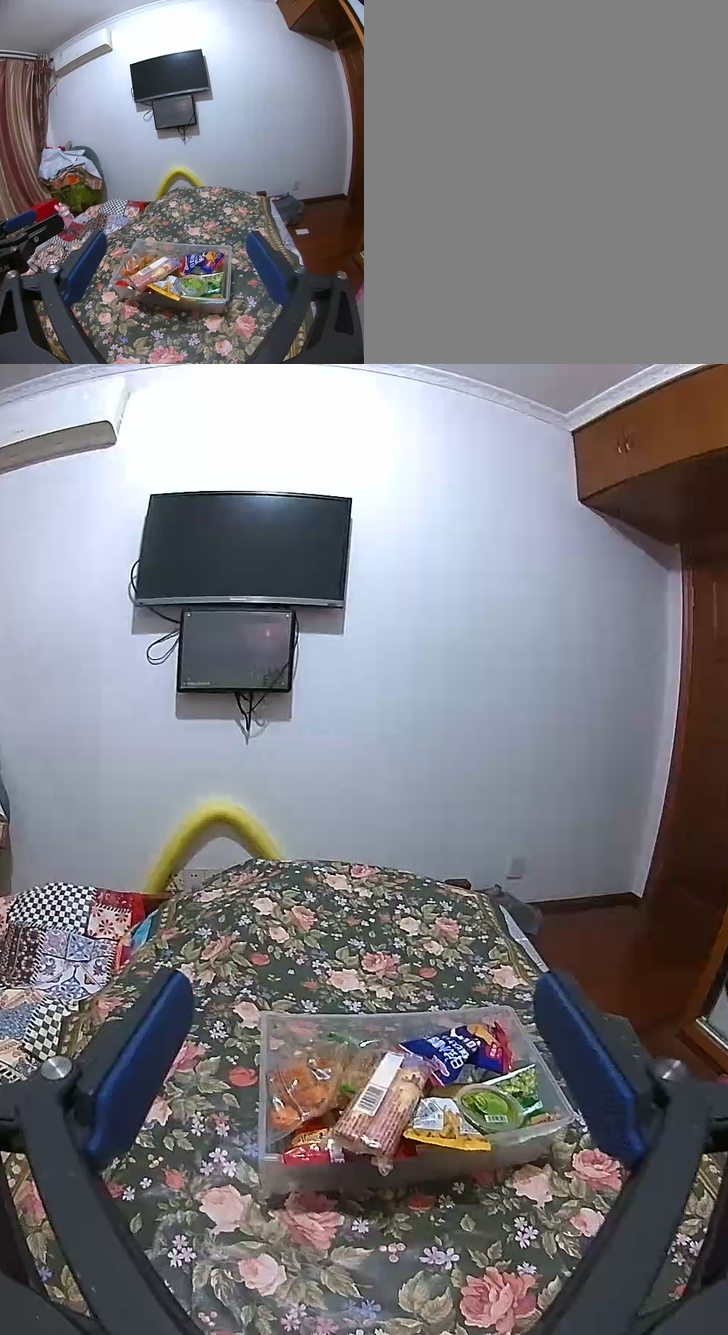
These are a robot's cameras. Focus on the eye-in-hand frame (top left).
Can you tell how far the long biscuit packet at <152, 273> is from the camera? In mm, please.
It's about 310 millimetres away.
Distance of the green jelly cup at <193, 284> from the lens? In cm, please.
It's about 29.6 centimetres away.
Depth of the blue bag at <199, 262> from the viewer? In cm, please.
It's 34.7 centimetres away.
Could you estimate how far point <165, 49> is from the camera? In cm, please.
Approximately 134.6 centimetres.
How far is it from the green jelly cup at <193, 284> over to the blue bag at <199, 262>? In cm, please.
The distance is about 5.9 centimetres.
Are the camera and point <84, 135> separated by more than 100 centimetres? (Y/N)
Y
